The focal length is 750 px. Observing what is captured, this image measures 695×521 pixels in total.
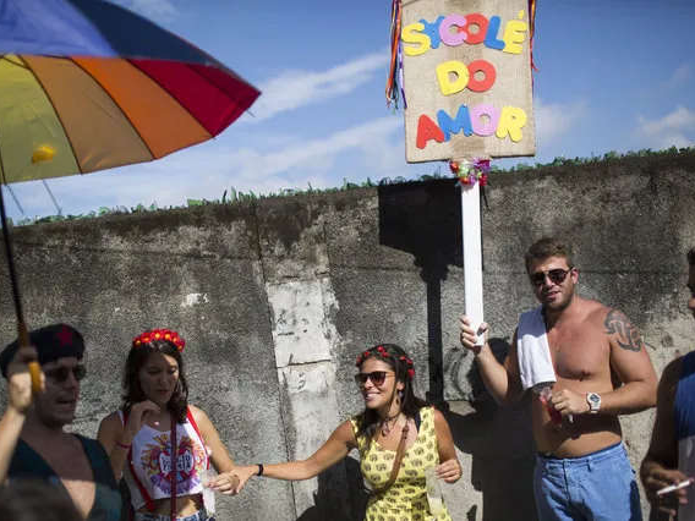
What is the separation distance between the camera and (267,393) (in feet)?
14.6

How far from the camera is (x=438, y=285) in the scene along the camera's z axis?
174 inches

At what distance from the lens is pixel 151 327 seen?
4.39 m

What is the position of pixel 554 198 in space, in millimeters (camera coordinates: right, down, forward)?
(1198, -357, 4339)

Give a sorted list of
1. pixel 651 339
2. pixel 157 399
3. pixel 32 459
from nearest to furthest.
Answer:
pixel 32 459
pixel 157 399
pixel 651 339

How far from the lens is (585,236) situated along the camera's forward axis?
170 inches

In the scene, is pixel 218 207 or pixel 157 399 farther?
pixel 218 207

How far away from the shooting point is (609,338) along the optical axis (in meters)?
3.64

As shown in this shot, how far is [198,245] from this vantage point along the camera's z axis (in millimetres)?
4432

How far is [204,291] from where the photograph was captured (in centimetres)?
442

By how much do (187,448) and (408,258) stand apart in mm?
1677

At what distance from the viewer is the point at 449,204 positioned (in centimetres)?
441

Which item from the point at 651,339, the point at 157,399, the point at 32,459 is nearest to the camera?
the point at 32,459

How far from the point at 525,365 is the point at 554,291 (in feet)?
1.33

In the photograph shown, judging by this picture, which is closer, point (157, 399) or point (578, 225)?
point (157, 399)

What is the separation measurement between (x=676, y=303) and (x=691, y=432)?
186 centimetres

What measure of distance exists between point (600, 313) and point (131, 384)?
7.72 ft

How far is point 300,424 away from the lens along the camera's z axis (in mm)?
4438

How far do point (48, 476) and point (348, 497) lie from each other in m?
2.21

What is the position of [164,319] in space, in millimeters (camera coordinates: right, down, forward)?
(-1080, 351, 4402)

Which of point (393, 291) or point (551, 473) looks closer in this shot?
point (551, 473)

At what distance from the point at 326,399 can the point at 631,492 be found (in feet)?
5.69

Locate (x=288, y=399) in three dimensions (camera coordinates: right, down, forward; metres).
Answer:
(-0.35, 0.83, 4.44)
